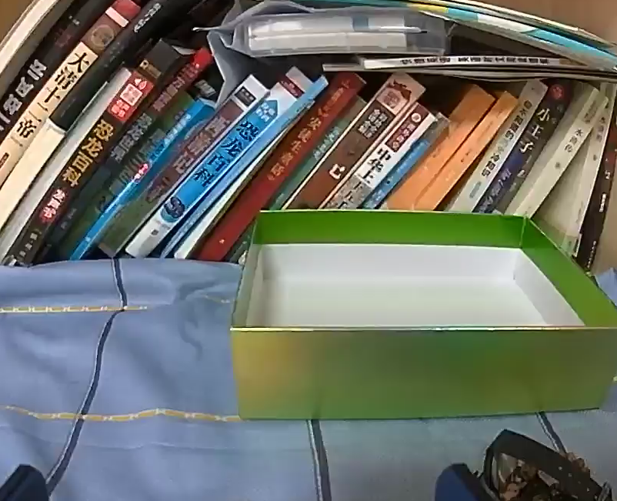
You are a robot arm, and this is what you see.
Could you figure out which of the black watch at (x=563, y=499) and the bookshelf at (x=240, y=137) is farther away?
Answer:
the bookshelf
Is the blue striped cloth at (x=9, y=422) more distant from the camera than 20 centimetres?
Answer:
yes
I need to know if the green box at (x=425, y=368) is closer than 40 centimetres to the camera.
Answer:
yes
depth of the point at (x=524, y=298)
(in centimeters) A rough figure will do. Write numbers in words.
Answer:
forty-five centimetres
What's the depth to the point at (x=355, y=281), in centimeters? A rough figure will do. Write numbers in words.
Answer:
forty-seven centimetres
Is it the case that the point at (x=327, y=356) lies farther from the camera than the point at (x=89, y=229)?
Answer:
no
